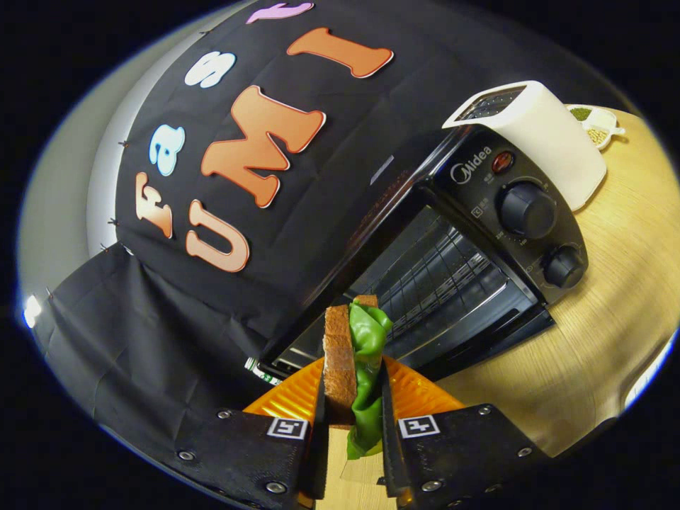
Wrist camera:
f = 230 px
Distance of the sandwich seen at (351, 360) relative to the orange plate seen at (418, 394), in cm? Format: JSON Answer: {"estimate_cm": 3.9}
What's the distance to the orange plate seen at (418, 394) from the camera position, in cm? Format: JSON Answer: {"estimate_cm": 8.5}
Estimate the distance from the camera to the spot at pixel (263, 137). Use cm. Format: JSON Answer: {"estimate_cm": 52.4}
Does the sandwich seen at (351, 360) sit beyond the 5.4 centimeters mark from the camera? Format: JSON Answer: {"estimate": true}
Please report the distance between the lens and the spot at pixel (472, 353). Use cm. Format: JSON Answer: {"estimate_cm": 18.0}
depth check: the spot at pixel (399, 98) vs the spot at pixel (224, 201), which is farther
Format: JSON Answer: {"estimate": "spot at pixel (224, 201)"}
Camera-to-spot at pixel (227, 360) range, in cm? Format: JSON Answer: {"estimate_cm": 75.9}
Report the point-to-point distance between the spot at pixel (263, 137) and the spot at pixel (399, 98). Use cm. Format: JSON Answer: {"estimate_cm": 36.5}
